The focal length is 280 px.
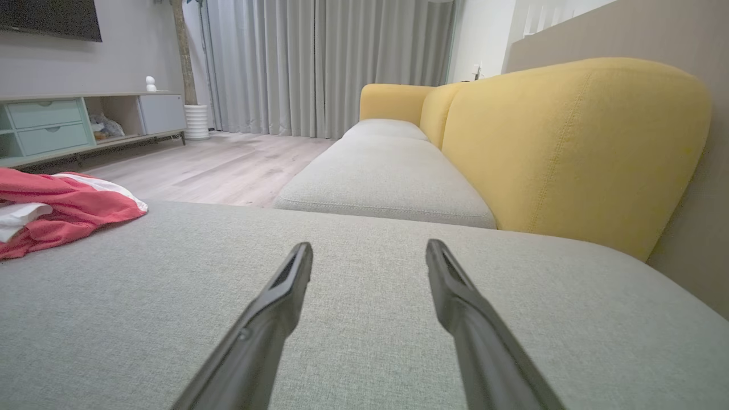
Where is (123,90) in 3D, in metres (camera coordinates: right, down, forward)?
(-2.151, -1.230, 2.413)

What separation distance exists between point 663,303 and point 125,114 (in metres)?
3.212

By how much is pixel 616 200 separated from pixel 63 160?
3.193 m

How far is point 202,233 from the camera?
1.278ft

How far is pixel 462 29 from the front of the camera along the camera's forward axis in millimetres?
2675

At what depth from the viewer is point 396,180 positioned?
779 millimetres

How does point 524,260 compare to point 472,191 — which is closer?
point 524,260

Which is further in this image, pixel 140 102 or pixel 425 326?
pixel 140 102

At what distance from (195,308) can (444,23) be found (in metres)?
3.904

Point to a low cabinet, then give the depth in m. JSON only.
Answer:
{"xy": [52, 122], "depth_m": 1.619}

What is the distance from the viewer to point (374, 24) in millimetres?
3196

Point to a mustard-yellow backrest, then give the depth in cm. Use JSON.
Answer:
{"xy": [569, 143], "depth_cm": 52.8}

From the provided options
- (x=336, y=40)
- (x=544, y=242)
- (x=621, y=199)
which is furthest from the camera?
(x=336, y=40)

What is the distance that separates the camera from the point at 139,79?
8.376 feet

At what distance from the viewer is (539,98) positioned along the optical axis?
0.607m

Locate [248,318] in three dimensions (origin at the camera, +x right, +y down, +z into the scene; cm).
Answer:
(-3.0, 2.4, 7.3)

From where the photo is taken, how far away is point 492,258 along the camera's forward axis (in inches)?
14.93

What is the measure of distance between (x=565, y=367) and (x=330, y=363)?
0.195 meters

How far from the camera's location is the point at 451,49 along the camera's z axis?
3160 millimetres
